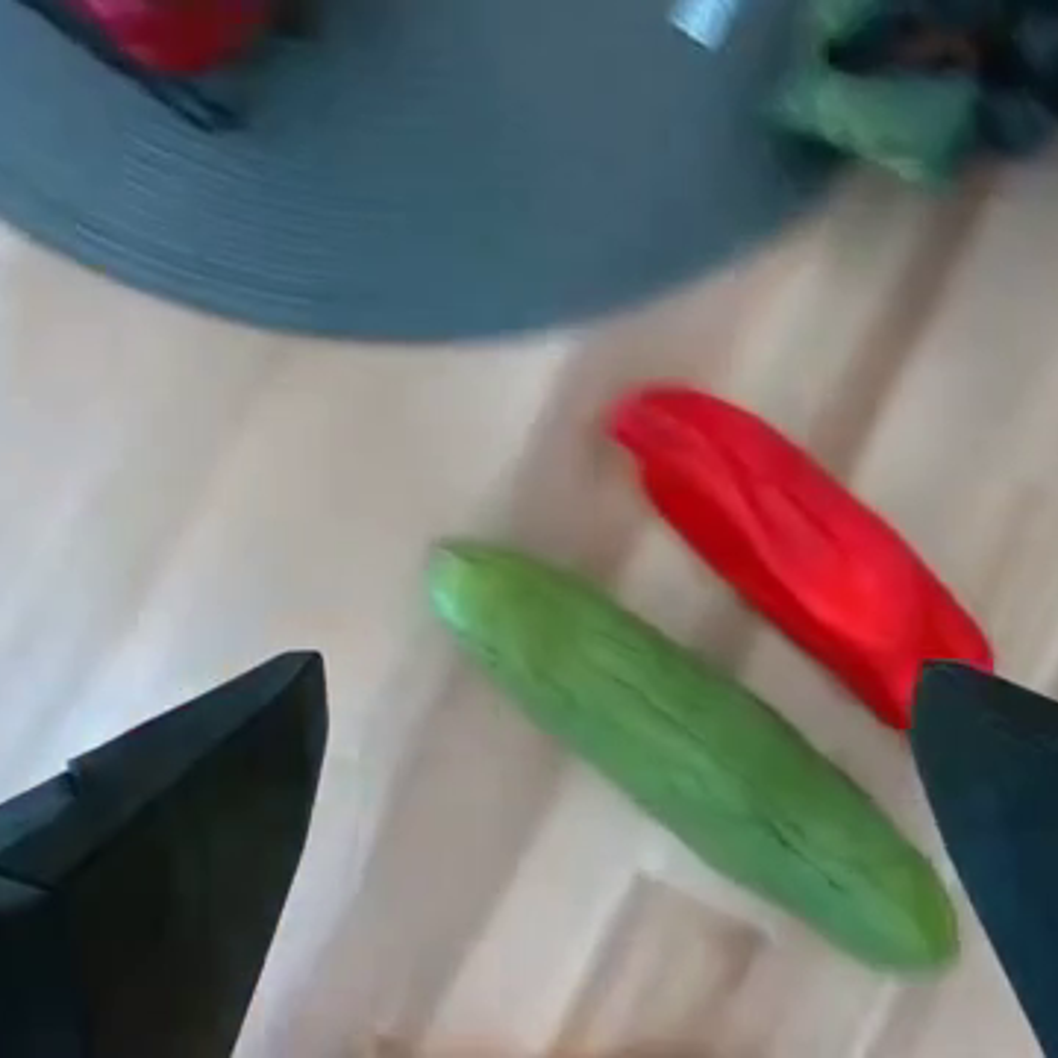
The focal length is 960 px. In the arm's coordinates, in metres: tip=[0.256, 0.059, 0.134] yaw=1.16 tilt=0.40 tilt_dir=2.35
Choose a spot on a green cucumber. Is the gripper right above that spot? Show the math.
Green cucumber: at (686, 753)
Going straight down, the gripper lands at: (518, 628)
Offset right in the image ≈ 0.042 m
Offset up in the image ≈ -0.031 m
Image right, in the arm's axes = (cos(yaw), sin(yaw)) = (cos(1.16), sin(1.16)) = (0.399, 0.917)
Image up, in the arm's axes = (-sin(yaw), cos(yaw)) = (-0.917, 0.399)
Move = offset right * image right + offset up * image up = 0.042 * (0.399, 0.917) + (-0.031) * (-0.917, 0.399) = (0.045, 0.026) m
Goal = tip + move = (0.256, 0.059) + (0.045, 0.026) = (0.301, 0.085) m
Length of the move = sqrt(0.045^2 + 0.026^2) = 0.052 m
Lined up (within 0.02 m)? 0.052 >= 0.02, so no
